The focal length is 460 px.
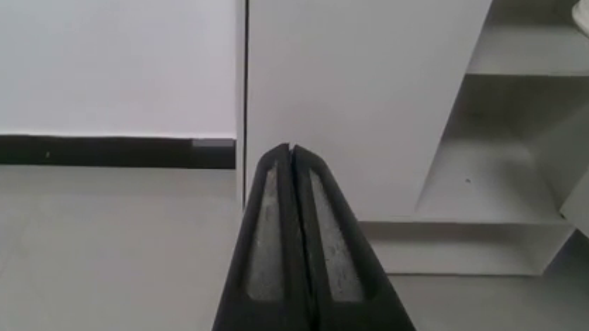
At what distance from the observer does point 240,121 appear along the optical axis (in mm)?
467

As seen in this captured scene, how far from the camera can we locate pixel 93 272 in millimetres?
609

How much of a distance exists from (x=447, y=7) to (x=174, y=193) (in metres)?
0.49

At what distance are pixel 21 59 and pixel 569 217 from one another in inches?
30.49

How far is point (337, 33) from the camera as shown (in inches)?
16.41

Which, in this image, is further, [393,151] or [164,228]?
[164,228]

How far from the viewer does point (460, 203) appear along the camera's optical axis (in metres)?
0.61

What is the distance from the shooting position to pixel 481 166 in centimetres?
65.5

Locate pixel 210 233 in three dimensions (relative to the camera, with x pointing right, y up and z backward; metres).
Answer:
(-0.128, -0.102, -0.676)

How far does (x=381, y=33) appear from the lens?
42.1cm

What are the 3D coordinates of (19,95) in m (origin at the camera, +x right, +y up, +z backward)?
(-0.428, 0.110, -0.670)

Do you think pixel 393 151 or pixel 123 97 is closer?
pixel 393 151

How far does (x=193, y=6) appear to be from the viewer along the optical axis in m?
0.62

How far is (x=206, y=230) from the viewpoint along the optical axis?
680 mm

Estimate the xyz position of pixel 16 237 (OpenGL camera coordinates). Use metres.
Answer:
(-0.414, -0.106, -0.636)

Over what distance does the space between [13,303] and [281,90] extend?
0.45 meters

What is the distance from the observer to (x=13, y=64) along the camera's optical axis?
0.64m

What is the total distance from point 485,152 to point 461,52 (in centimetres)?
27.6

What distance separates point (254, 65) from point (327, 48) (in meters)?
0.07

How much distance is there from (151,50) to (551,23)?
1.750 ft

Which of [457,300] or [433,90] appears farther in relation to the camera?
[457,300]
